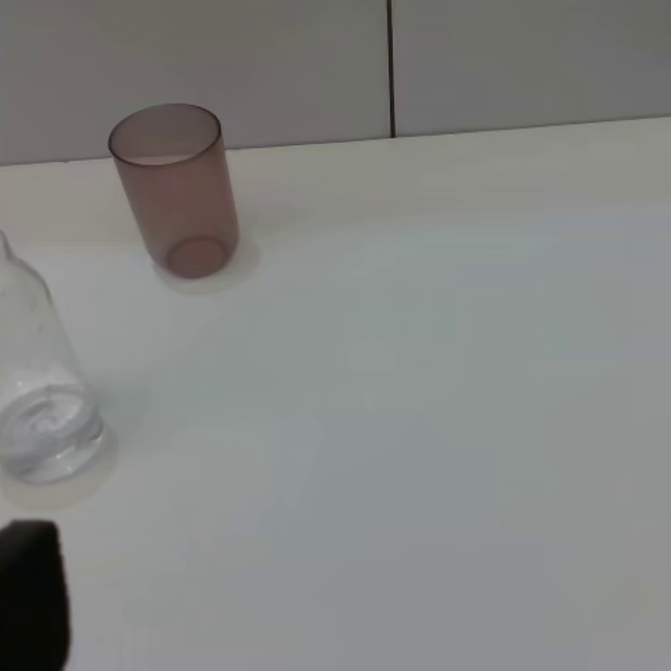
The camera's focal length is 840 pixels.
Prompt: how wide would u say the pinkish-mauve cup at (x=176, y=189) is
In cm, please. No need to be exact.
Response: 7

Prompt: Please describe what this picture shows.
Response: The picture shows a translucent pinkish cup and a clear bottle standing on a white surface in front of pale panels, with a dark object at the lower left edge.

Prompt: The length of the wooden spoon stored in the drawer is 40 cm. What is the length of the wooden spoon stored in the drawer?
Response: 40 cm

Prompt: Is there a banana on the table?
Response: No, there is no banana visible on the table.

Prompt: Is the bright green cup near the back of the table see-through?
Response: The cup near the back of the table is see-through, but it is a pinkish-mauve colour rather than bright green.

